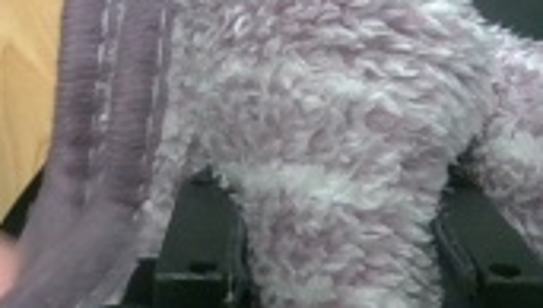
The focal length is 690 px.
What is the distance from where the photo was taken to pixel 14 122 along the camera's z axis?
0.280 meters

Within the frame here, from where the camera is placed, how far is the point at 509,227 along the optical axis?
0.286 feet

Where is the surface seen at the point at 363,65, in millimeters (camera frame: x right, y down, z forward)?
(12, -12, 94)

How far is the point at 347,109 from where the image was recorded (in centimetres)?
9.2

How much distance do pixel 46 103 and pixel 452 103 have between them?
0.228 m

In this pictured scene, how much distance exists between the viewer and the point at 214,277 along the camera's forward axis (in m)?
0.075

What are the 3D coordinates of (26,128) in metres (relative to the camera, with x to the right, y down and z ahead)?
(-0.099, -0.010, 0.279)

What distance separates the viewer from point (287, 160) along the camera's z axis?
0.306ft

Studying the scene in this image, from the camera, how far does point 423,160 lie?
93mm

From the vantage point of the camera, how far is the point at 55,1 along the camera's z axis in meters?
0.328

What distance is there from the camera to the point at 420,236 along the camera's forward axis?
0.293 ft

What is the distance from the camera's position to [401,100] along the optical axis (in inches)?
3.65

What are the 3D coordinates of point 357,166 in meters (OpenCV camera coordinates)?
(0.011, 0.002, 0.091)

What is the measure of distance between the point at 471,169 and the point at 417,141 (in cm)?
1.8

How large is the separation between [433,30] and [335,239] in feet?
0.105
